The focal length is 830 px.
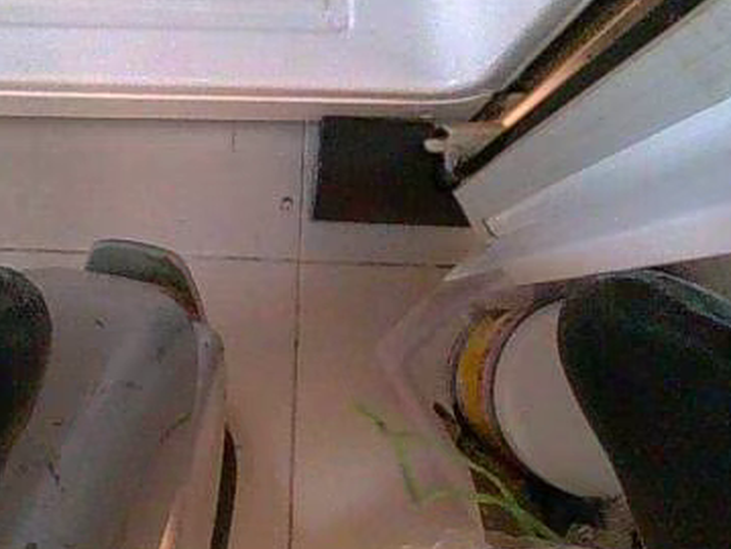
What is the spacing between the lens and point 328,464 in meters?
0.554

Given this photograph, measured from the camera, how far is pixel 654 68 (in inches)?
9.80

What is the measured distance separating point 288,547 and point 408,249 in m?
0.214

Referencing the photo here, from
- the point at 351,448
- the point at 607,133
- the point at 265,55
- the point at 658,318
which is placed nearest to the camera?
the point at 658,318

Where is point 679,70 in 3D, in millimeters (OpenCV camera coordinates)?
(86, -56, 235)

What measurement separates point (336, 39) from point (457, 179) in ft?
0.417

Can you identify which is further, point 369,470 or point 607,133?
point 369,470

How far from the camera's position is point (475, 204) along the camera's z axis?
1.600 feet

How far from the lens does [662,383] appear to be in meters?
0.088

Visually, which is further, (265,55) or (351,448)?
(351,448)

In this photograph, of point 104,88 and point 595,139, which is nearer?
point 595,139

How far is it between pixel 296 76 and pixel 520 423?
21.4 centimetres

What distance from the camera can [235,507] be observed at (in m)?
0.555

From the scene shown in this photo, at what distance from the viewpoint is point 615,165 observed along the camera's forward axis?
0.934ft

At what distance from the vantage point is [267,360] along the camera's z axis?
1.815 feet

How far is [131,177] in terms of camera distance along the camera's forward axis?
0.541m

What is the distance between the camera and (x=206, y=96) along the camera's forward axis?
0.457m

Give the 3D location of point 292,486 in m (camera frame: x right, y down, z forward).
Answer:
(-0.049, 0.142, 0.554)

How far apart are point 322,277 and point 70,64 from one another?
0.215 metres

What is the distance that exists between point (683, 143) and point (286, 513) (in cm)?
39.9

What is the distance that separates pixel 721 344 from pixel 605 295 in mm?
21

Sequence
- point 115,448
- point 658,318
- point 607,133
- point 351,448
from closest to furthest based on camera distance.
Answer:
point 658,318
point 115,448
point 607,133
point 351,448

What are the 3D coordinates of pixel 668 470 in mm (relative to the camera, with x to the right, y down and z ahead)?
(31, 20, 89)
